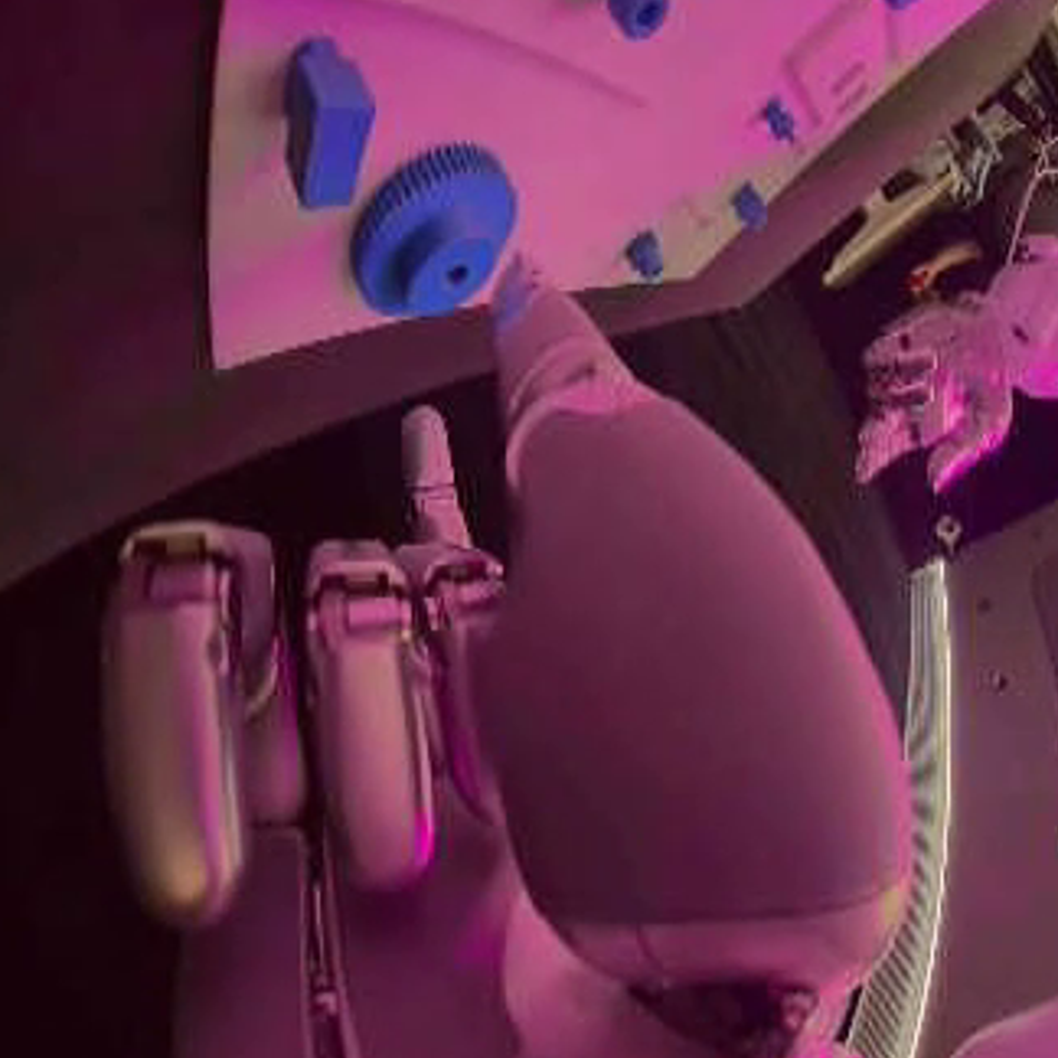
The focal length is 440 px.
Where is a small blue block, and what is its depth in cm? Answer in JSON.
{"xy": [328, 93], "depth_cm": 6.3}
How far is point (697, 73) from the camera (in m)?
0.14
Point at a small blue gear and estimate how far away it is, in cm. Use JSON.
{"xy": [435, 230], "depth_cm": 12.6}
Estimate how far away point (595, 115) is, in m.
0.13
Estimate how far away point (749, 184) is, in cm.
26.6
